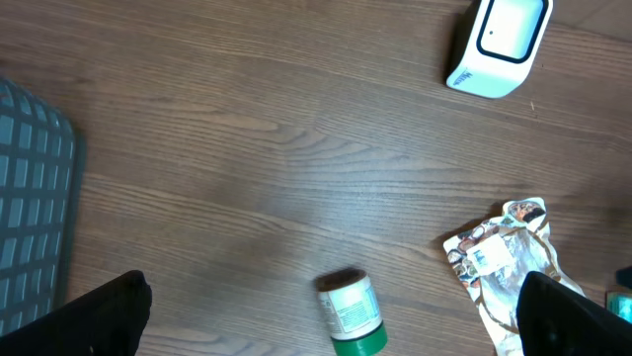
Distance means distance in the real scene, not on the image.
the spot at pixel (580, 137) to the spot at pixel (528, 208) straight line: 15 cm
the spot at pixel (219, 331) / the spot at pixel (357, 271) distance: 19 cm
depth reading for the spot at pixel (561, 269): 45 cm
